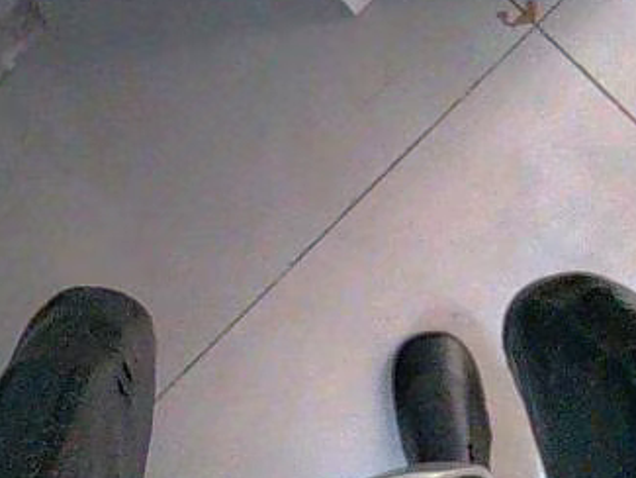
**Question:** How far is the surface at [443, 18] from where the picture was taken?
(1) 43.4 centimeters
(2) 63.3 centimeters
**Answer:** 2

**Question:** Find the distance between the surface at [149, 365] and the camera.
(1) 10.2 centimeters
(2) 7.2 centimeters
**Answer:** 1

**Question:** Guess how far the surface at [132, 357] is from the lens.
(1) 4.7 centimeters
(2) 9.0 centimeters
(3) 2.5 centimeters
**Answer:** 2

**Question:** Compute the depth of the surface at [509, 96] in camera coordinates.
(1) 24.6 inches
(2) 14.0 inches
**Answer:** 1

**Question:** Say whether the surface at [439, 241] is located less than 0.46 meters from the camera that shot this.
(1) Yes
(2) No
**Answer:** 2

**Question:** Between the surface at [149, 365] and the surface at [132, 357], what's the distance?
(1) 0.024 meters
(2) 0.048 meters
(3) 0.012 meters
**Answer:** 3

